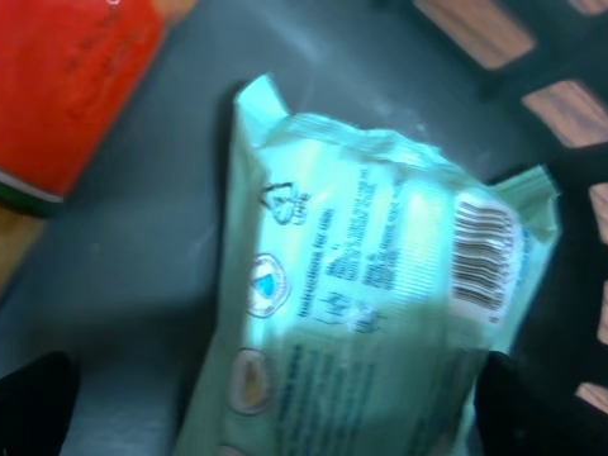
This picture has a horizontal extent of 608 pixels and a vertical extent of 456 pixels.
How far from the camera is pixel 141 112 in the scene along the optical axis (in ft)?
0.312

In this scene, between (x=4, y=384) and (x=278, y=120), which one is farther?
(x=278, y=120)

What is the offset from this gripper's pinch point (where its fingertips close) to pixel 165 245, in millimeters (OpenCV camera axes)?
(-25, -30, 5)

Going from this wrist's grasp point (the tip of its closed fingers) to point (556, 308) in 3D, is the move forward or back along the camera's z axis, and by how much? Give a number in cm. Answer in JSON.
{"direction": "forward", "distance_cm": 1.9}

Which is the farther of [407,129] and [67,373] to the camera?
[407,129]

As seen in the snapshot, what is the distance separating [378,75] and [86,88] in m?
0.069

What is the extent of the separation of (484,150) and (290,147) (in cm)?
5.8

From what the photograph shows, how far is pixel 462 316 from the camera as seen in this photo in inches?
3.34

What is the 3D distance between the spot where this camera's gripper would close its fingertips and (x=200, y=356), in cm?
1.9

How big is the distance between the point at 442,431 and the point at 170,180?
0.082m

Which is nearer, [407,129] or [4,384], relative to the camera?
[4,384]

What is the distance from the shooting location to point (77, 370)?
0.311 ft

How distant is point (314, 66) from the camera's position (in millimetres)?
106

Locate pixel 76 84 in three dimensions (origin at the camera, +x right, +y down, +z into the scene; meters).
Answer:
(-0.044, -0.028, 0.075)

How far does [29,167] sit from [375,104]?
0.082m

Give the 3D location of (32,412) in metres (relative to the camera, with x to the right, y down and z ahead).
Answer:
(-0.052, 0.035, 0.074)

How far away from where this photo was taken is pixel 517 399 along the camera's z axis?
0.082 m

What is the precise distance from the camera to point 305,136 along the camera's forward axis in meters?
0.084

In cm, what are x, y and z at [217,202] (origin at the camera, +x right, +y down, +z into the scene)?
(-2.2, -0.7, 10.2)

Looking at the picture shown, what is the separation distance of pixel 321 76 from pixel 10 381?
96 millimetres

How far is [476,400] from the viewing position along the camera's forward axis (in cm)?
9.8

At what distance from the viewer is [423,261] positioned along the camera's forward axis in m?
0.084

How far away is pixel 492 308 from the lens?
8.5 cm

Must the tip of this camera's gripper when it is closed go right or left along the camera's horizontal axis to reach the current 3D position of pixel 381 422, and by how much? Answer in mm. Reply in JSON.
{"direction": "right", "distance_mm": 25}

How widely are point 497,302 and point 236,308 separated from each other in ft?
0.171
